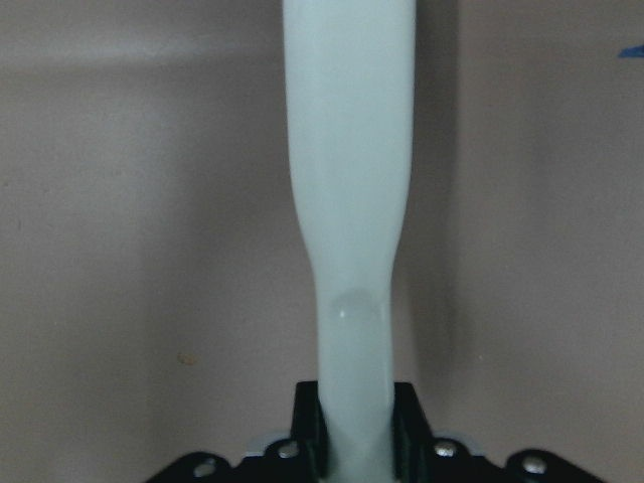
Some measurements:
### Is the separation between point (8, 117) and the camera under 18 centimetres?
nope

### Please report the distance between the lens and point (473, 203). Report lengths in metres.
The camera is 0.225 metres from point (473, 203).

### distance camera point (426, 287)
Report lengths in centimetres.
23.4 centimetres.

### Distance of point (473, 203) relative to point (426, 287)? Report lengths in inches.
Close to 1.8 inches.

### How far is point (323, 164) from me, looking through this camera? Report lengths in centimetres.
About 15.2 centimetres from the camera.

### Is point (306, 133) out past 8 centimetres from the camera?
yep

